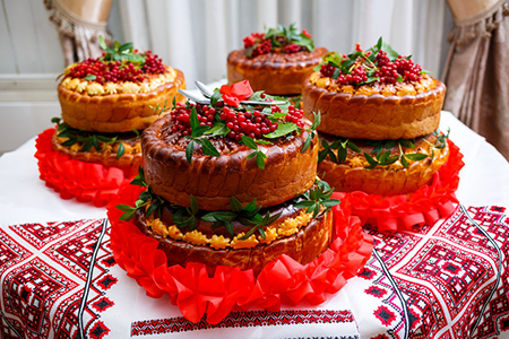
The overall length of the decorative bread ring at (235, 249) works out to 29.3 cm.
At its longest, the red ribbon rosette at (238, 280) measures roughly 36.9 cm.
